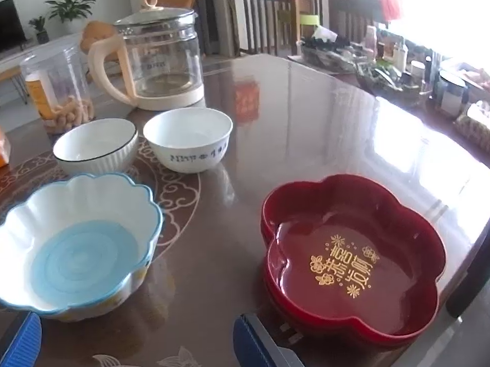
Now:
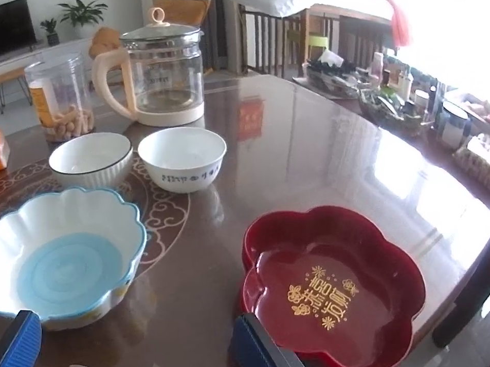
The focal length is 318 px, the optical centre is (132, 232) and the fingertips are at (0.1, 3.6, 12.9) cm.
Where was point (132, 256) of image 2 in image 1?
[150, 237]
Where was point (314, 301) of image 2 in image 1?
[337, 270]
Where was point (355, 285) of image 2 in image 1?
[375, 252]
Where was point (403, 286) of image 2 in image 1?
[422, 249]
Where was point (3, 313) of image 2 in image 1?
[20, 307]
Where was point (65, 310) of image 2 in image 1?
[83, 298]
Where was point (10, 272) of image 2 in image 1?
[22, 265]
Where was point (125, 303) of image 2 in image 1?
[144, 287]
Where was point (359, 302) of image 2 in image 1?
[381, 268]
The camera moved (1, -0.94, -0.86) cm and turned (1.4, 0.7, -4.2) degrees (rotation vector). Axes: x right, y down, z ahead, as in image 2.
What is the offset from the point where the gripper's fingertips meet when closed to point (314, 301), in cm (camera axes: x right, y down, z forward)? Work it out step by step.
Match in image 1: (337, 270)
Lens distortion: too large to triangulate
Depth by eye ≈ 23.8 cm
Right of the camera ≈ 15.7 cm
Down from the camera ≈ 5.9 cm
Offset = (right, down, depth) - fingertips = (15.7, 5.9, 23.8) - (0.1, 3.6, 12.9) = (15.6, 2.3, 10.9) cm
Between the fingers? no
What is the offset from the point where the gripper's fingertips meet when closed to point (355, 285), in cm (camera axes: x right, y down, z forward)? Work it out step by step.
Match in image 1: (375, 252)
Lens distortion: too large to triangulate
Depth by eye ≈ 23.9 cm
Right of the camera ≈ 20.5 cm
Down from the camera ≈ 4.9 cm
Offset = (right, down, depth) - fingertips = (20.5, 4.9, 23.9) - (0.1, 3.6, 12.9) = (20.4, 1.3, 11.0) cm
Between the fingers? no
